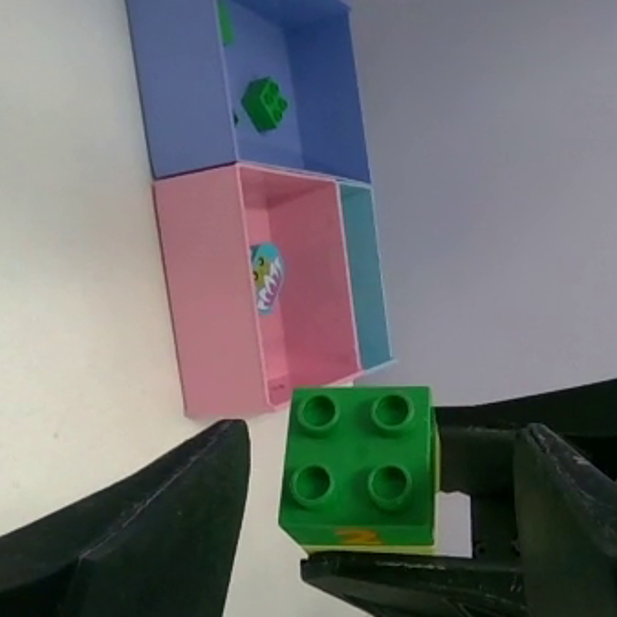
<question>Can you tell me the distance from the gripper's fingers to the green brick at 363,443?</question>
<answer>0.7cm</answer>
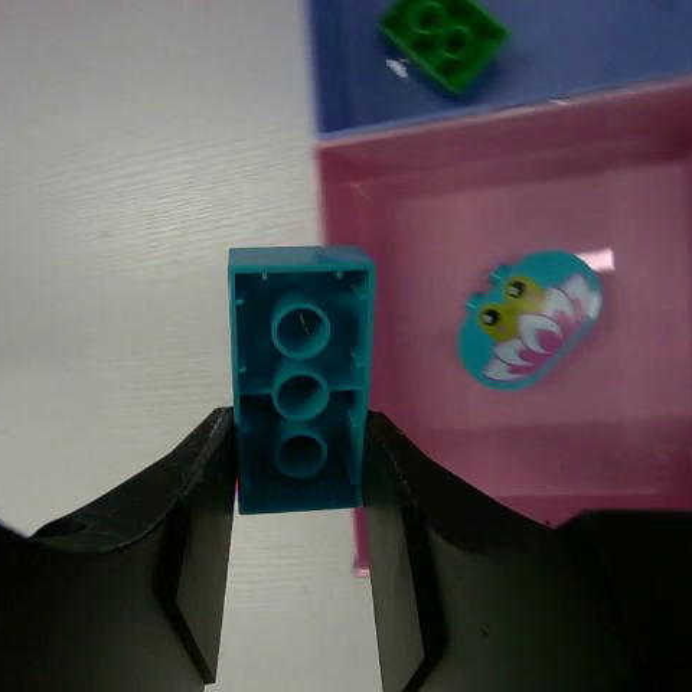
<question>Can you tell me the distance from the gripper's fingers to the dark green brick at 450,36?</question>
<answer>18.5cm</answer>
